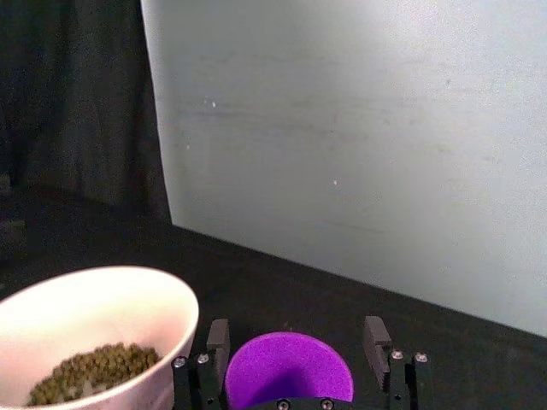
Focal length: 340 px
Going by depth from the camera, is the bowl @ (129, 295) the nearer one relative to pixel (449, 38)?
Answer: Yes.
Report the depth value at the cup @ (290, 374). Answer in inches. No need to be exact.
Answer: It's roughly 8 in from the lens.
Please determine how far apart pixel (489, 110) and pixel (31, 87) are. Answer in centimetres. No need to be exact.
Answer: Approximately 89 cm.
